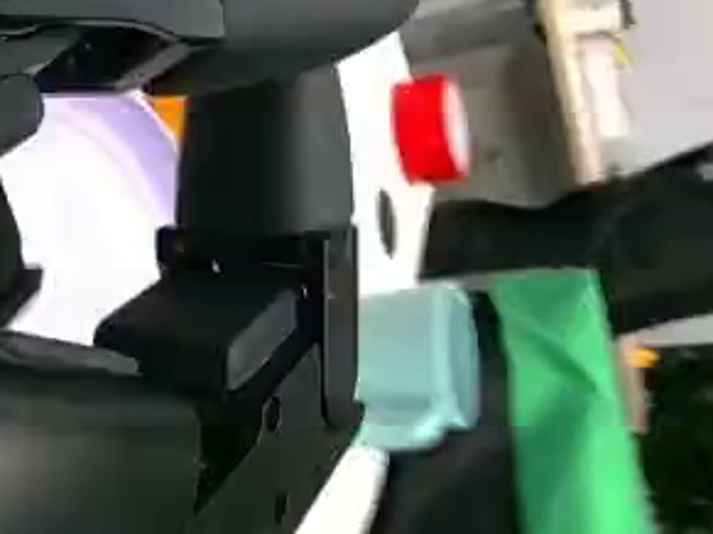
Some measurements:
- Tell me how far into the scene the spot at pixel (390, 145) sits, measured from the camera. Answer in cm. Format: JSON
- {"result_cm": 83}
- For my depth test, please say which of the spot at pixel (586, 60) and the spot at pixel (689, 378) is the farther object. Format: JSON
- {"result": "spot at pixel (689, 378)"}
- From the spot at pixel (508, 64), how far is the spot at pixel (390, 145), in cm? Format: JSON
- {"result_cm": 126}
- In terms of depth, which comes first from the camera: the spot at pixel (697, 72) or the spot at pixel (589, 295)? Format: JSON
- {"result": "spot at pixel (589, 295)"}
